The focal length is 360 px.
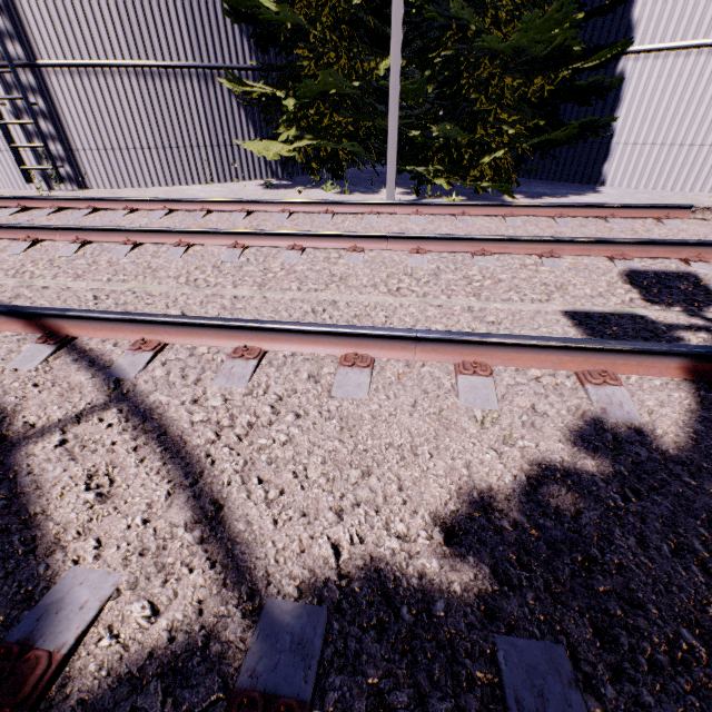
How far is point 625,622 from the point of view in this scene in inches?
47.6

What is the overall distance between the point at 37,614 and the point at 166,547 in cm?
41

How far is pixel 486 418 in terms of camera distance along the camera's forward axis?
6.65 feet

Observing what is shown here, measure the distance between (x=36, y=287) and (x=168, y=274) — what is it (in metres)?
1.40

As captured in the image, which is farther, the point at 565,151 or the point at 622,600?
the point at 565,151

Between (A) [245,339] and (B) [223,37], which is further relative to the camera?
(B) [223,37]

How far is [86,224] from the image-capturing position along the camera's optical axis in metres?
6.10

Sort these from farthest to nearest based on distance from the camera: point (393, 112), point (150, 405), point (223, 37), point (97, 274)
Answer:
point (223, 37), point (393, 112), point (97, 274), point (150, 405)

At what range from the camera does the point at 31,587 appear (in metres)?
1.32

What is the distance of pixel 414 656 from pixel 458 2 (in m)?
9.08

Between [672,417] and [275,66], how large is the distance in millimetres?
12282

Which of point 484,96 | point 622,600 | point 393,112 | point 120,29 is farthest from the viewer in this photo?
point 120,29

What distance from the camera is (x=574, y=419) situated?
201cm

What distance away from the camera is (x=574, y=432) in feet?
6.35

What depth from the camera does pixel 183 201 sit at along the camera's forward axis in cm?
668

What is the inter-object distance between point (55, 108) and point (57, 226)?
23.3 ft

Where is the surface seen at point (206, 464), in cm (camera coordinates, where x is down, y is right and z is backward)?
(55, -75, -179)

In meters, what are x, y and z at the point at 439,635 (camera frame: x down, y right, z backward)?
(0.93, 0.28, -1.18)

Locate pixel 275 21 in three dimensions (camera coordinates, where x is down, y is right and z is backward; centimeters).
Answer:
(-798, -193, -850)

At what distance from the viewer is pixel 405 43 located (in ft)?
28.2

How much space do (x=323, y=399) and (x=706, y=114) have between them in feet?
37.1

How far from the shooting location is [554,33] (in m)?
6.80

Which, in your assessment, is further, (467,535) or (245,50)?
(245,50)
